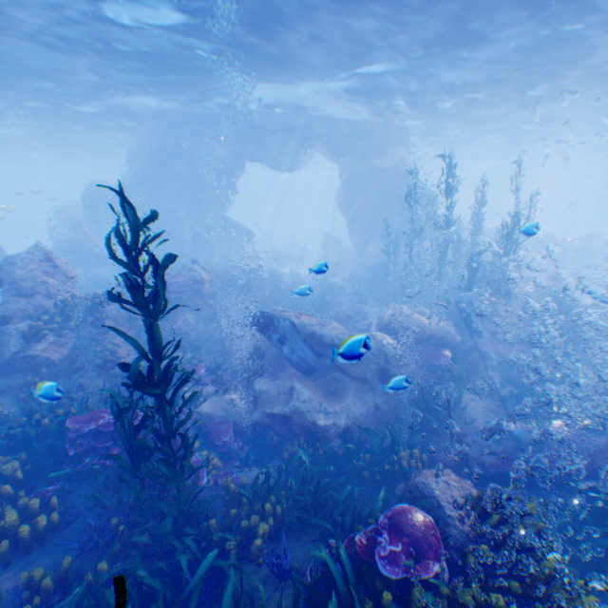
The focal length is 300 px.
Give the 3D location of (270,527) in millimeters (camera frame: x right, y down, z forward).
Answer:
(-649, 4306, 5852)

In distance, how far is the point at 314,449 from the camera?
824 cm

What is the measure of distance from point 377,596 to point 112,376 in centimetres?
988

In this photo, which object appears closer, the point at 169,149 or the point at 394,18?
the point at 394,18

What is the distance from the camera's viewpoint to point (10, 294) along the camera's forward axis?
10.0 m

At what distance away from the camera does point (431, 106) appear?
2128 centimetres

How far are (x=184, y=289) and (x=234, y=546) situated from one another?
10.7 m

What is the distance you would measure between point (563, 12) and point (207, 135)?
2159 centimetres

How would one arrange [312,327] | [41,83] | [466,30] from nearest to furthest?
[312,327] < [466,30] < [41,83]

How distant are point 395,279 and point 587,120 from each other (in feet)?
69.7

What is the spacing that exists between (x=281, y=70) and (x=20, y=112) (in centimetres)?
2041

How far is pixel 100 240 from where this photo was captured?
23.2 meters

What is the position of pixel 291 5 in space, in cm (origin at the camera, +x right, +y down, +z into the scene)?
(-45, -1043, 1061)

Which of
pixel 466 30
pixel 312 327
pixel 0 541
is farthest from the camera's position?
pixel 466 30

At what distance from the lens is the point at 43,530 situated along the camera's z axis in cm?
540

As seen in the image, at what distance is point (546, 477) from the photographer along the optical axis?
256 inches

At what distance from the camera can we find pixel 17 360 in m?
8.88

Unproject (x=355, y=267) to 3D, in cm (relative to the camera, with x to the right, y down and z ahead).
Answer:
(523, -370, 3072)

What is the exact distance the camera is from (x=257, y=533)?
566cm

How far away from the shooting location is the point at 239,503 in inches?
271

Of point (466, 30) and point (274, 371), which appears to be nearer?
point (274, 371)

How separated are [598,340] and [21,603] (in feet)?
67.3

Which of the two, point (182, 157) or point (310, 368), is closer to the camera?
point (310, 368)
